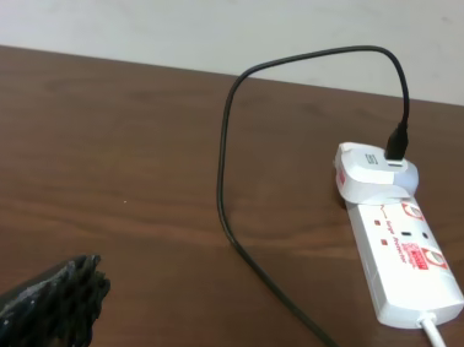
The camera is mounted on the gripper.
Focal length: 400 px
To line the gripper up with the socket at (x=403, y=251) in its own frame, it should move 86 mm right and 127 mm down.
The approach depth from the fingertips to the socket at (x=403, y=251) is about 169 mm.
